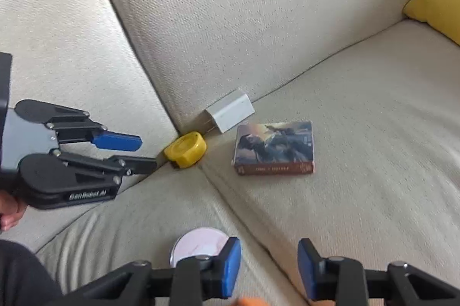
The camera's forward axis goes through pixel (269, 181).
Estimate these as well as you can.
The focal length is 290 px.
Give three numbers, x, y, z, in inches: the position of the white charger plug relative to the camera, with axes x right, y down, z forward. Answer: (-1.9, -3.3, 13.8)
With the camera at the origin and axes x right, y down, z forward, what are the coordinates of the yellow round tape measure in inches? Answer: (-3.9, -1.3, 13.0)
